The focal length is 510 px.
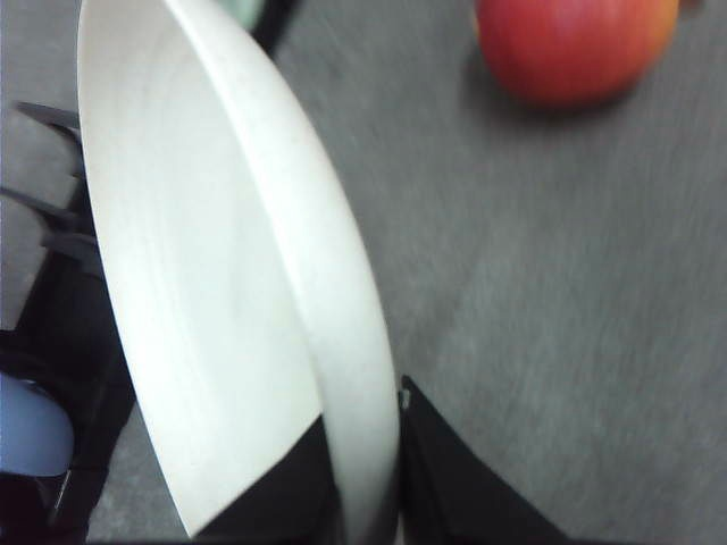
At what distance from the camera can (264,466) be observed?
7.44 inches

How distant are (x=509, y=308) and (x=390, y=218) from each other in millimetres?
80

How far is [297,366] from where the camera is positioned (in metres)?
0.166

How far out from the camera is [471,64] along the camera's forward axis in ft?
0.905

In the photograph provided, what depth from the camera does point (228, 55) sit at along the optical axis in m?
0.088

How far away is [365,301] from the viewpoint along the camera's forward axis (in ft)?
0.279

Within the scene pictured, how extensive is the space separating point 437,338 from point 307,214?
17.2 cm

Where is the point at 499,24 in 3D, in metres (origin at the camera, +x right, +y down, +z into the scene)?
(0.049, -0.100, 0.210)

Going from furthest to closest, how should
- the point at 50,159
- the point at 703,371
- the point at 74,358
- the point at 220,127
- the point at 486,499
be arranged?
the point at 50,159
the point at 74,358
the point at 703,371
the point at 220,127
the point at 486,499

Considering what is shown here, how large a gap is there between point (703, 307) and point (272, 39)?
293mm

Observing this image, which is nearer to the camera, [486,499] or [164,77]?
[486,499]

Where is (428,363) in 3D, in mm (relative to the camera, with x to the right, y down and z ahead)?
(24, 43, 242)

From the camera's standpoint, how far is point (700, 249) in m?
0.206

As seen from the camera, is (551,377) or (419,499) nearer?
(419,499)

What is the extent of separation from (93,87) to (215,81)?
127mm

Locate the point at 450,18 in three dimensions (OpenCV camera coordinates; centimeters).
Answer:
(4.0, -14.1, 28.9)

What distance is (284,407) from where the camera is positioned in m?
0.175

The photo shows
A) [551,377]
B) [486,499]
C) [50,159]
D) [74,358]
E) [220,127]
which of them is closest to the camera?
[486,499]

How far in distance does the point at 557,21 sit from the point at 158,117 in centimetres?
15.0

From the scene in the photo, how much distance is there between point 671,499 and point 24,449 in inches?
11.07

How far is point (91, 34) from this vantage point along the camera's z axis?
6.24 inches

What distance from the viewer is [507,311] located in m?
0.233
